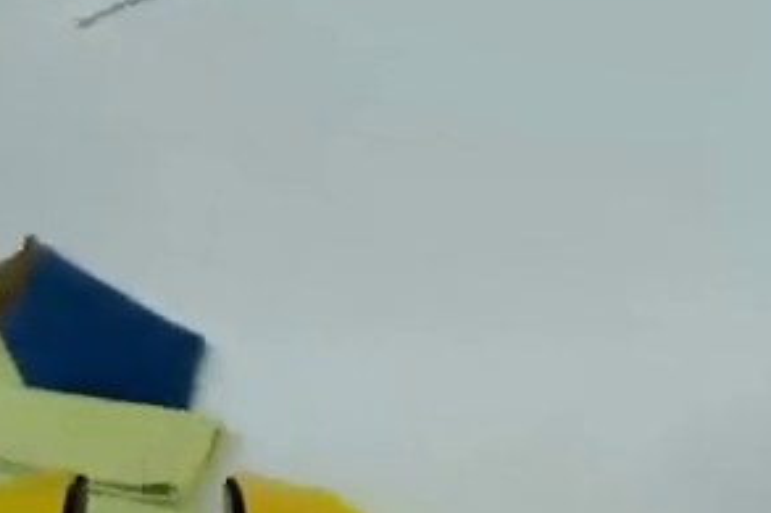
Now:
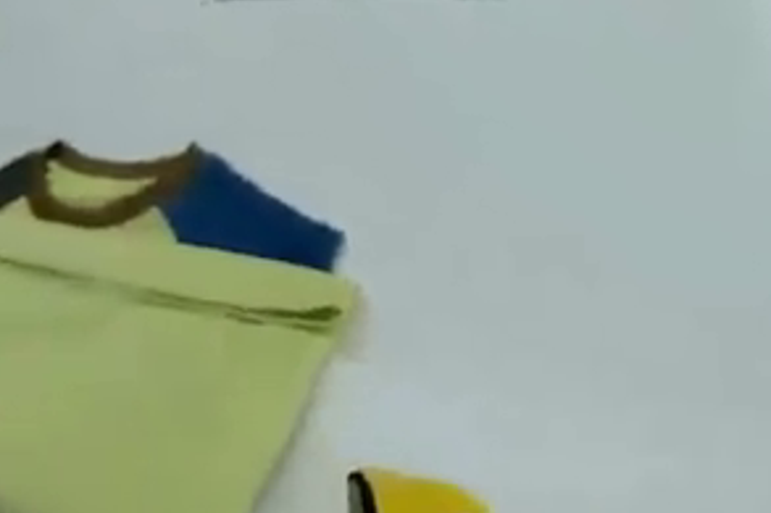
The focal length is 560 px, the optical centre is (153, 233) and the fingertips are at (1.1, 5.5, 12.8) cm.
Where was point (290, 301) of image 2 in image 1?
[131, 473]
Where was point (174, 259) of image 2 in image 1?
[12, 409]
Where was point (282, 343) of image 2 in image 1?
out of view
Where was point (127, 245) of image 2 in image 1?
out of view
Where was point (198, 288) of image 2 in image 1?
[37, 452]
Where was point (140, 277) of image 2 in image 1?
out of view
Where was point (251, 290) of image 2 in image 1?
[89, 443]
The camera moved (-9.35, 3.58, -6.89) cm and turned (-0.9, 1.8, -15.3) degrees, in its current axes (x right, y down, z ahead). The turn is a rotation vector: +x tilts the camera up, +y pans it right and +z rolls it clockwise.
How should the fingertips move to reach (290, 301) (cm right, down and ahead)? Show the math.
Same point in image 1: (131, 473)
Lens distortion: large, but it has little effect on this depth
With the camera's turn undone = (131, 473) rotated by (0.9, -1.8, 15.3) degrees = (52, 447)
Shift in x = 52 - 290 = -238 px
Pixels from centre = 52 - 153 = -101 px
Depth = (focal length * move right - pixels from centre * move ahead) / shift = (560 * (-9.35) - (-101) * (-6.89)) / (-238) = (-5236 - 695.89) / (-238) = -5931.89 / (-238) = 24.9 cm
Right of the camera ~ 6.3 cm
Down from the camera ~ 3.1 cm
Offset = (right, down, depth) - fingertips = (6.3, 3.1, 24.9) - (1.1, 5.5, 12.8) = (5.2, -2.4, 12.1) cm
Is that point where the fingertips would close? no
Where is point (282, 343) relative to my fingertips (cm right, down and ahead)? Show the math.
Same point in image 1: out of view, so can't triangulate
Depth ~ 23.2 cm
Right of the camera ~ 5.5 cm
Down from the camera ~ 4.7 cm
Offset = (right, down, depth) - fingertips = (5.5, 4.7, 23.2) - (1.1, 5.5, 12.8) = (4.4, -0.8, 10.4) cm
Is that point where the fingertips would close? no
